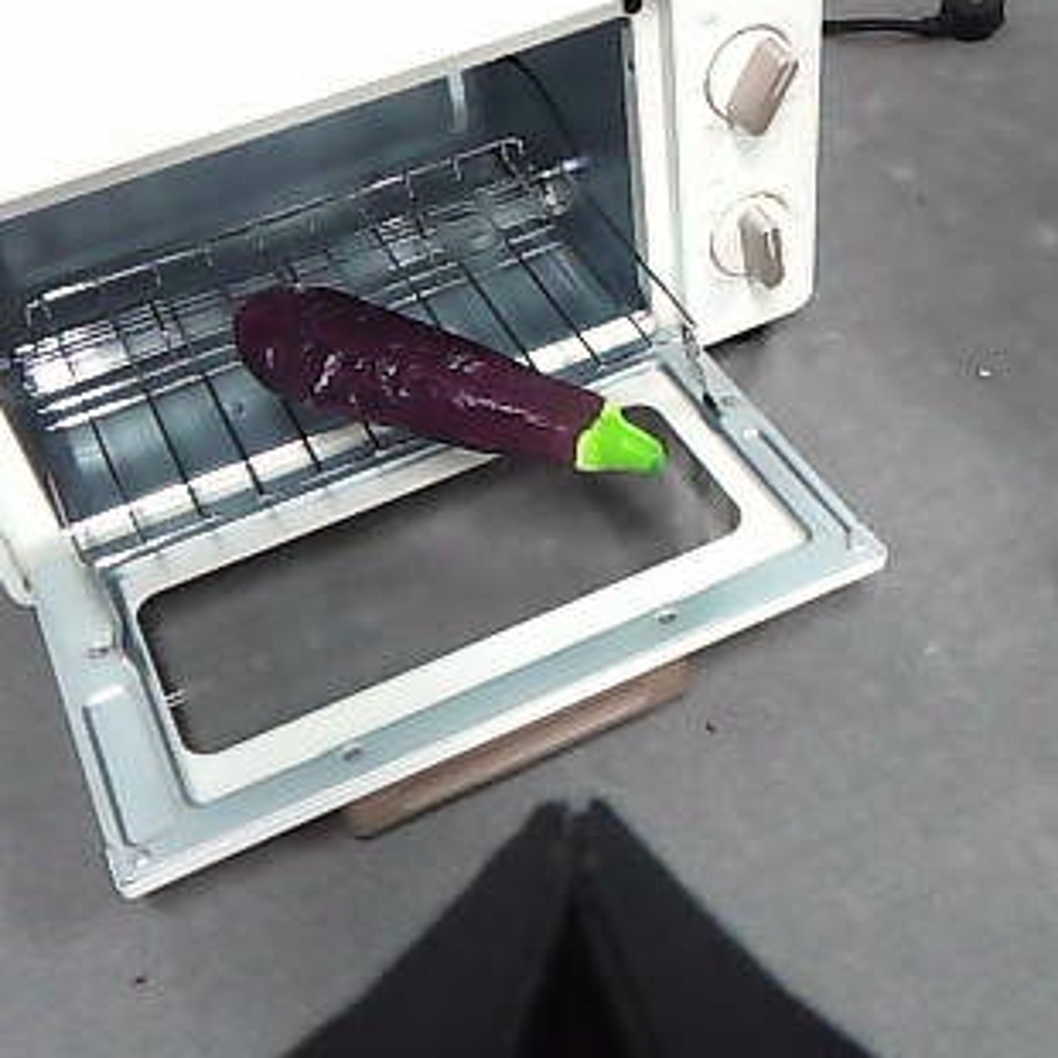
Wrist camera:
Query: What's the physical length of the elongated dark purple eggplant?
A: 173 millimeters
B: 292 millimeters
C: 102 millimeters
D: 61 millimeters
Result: A
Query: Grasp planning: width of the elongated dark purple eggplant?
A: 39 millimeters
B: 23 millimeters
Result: A
